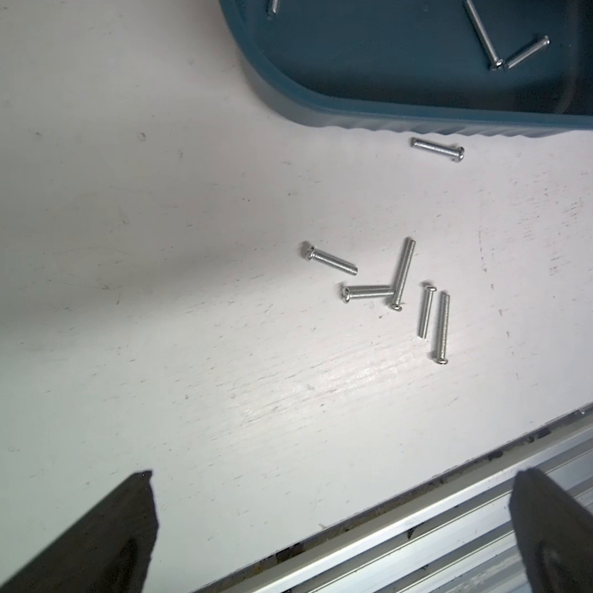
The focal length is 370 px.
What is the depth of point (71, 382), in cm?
19.6
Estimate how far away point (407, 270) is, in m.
0.23
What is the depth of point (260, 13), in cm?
20.4
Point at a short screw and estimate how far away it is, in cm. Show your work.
Pixel: (409, 242)
Edge pixels: (394, 310), (410, 237)
Span in the image = √((410 - 394)² + (310 - 237)²) = 75 px
True span ≈ 4.5 cm
Distance from the camera = focal length · true span / span in the image = 370 · 4.5 / 75 = 22.2 cm
